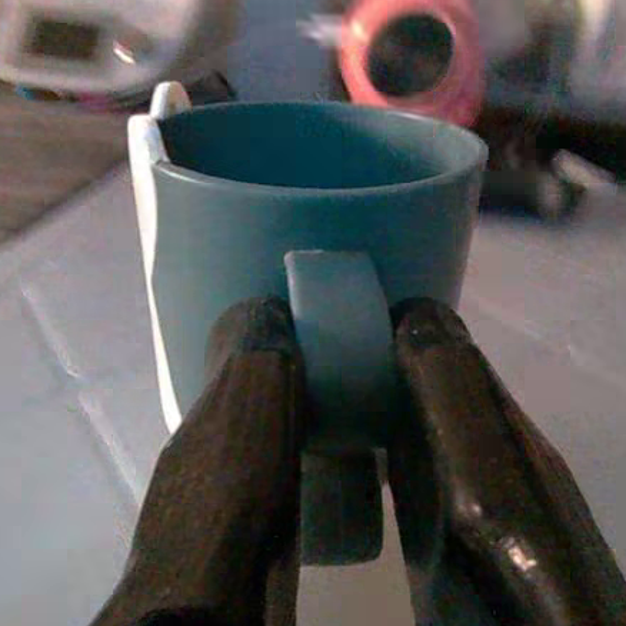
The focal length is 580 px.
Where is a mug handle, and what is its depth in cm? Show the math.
Position in the image: (339, 303)
Edges: (336, 252), (354, 562)
Size in pixels = sqrt((354 - 336)^2 + (562 - 252)^2) = 311 px
Physical size: about 4.9 cm
Depth = focal length * physical size / size in pixels = 580 * 4.9 / 311 = 9.1 cm
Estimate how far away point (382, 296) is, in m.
0.088
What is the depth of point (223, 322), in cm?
8.9
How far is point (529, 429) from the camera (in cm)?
6.5
